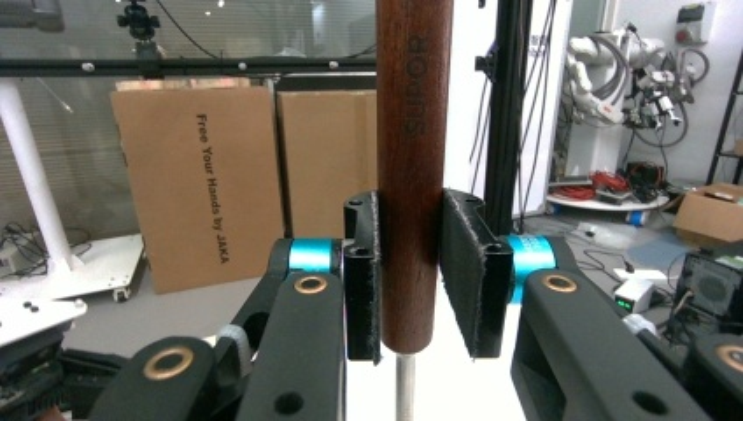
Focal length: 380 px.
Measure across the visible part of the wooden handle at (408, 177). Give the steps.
Real size ≈ 1.8 cm
Edge pixels: (379, 177), (442, 177)
Size in the image = 442 − 379 = 63 px
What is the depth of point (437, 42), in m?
0.09
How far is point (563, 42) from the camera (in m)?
2.20
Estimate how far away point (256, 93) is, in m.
1.72
